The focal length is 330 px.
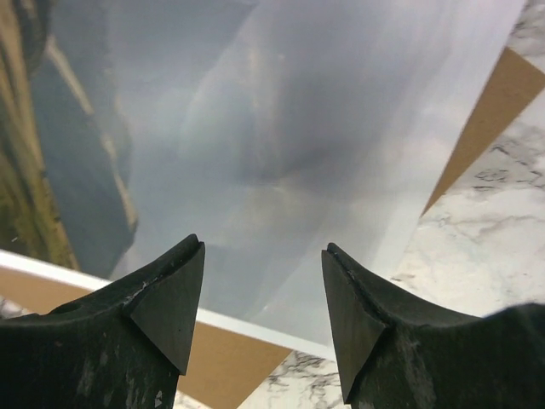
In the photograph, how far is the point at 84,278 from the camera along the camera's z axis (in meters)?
0.229

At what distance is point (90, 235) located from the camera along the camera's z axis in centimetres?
21.1

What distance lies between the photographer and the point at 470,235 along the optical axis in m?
0.175

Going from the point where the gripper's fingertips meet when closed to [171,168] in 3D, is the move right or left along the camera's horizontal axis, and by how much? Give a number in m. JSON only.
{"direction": "left", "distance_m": 0.051}

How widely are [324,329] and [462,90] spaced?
15.7 centimetres

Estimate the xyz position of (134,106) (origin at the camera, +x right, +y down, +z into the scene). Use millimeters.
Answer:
(-72, -51, 170)

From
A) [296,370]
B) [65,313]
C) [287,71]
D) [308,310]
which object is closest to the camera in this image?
[65,313]

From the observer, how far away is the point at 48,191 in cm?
20.1

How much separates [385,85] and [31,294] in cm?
27.8

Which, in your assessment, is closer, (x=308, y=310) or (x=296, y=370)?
(x=308, y=310)

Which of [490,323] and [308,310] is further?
[308,310]

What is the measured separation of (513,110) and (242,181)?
5.14 inches

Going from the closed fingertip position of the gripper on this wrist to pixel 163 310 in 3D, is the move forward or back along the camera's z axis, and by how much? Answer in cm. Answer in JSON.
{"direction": "back", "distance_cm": 5.3}

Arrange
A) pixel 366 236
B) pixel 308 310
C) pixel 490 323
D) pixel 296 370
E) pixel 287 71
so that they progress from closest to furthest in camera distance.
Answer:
pixel 490 323
pixel 287 71
pixel 366 236
pixel 308 310
pixel 296 370

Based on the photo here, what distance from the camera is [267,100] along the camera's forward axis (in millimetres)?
158

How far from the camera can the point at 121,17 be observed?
15.2 centimetres

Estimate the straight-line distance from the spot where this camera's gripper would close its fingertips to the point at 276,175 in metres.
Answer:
0.045

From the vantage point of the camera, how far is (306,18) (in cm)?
14.1

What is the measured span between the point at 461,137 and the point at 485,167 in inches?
0.79

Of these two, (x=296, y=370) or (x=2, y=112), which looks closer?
(x=2, y=112)

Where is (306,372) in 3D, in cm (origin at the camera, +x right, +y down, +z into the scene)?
(2.3, 12.1, 24.2)

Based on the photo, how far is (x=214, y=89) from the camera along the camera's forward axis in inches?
6.30

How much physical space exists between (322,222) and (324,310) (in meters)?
0.063

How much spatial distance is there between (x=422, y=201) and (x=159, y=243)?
0.502 ft

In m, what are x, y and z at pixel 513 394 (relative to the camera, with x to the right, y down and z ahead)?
(0.025, 0.020, 0.035)

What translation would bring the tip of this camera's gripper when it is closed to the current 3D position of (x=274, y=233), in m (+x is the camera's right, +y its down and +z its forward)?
(0.005, -0.004, 0.041)

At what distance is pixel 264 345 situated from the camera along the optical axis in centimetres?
23.1
